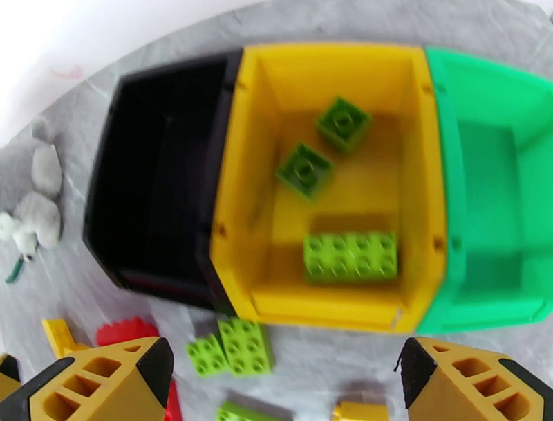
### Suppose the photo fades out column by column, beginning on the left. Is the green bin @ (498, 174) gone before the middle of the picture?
no

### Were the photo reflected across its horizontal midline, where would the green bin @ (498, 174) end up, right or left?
right

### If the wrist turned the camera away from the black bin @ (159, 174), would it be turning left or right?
right

